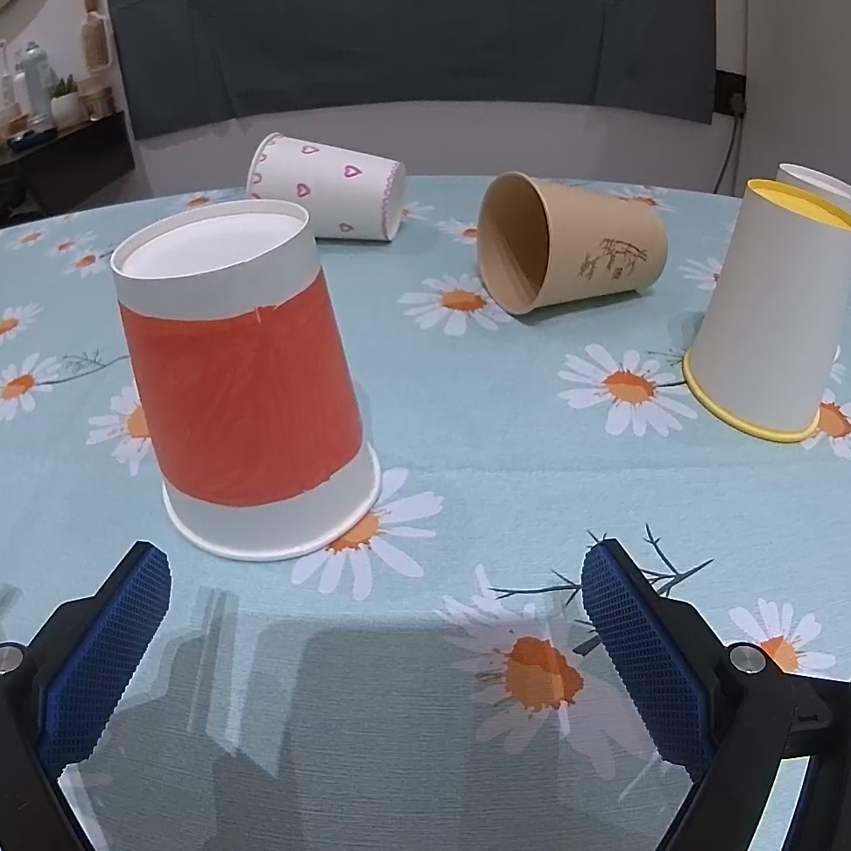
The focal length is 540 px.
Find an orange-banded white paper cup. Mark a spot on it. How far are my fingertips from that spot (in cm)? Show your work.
Where the fingertips would meet: at (371, 548), depth: about 12.9 cm
Orange-banded white paper cup: at (265, 462), depth: about 14.1 cm
Ahead = object depth - fingertip depth = 14.1 - 12.9 = 1.2 cm
Right of the fingertips: about -2.8 cm
Down from the fingertips: about -2.0 cm
Total distance = sqrt(ahead^2 + right^2 + down^2) = sqrt(1.2^2 + (-2.8)^2 + (-2.0)^2) = 3.6 cm
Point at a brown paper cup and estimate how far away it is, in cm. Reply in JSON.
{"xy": [552, 244], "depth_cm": 21.7}
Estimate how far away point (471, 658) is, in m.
0.129
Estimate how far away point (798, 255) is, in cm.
14.2
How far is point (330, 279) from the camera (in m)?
0.308
